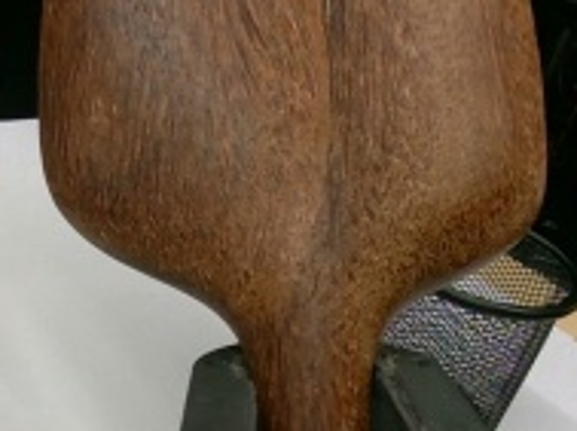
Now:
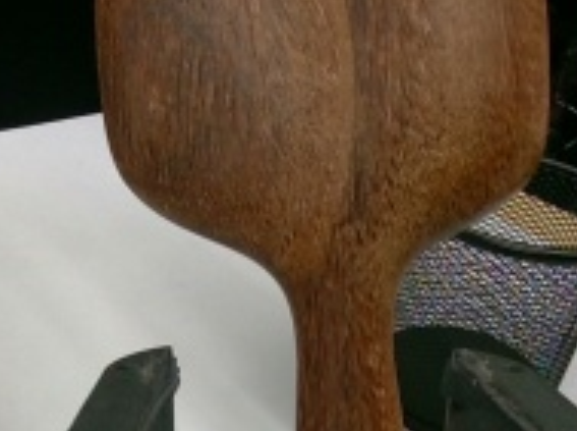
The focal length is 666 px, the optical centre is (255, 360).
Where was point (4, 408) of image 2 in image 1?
out of view
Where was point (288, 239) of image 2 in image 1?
moved
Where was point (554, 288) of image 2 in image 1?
[502, 341]
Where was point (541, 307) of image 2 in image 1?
[490, 356]
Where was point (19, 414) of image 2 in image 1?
out of view
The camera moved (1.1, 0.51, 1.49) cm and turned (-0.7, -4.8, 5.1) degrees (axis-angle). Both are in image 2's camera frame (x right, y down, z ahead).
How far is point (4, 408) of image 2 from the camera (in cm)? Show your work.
Match in image 1: out of view, so can't triangulate
Depth: about 28.1 cm
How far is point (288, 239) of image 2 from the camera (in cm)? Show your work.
Match in image 1: it moved, so can't triangulate
Depth: about 9.9 cm
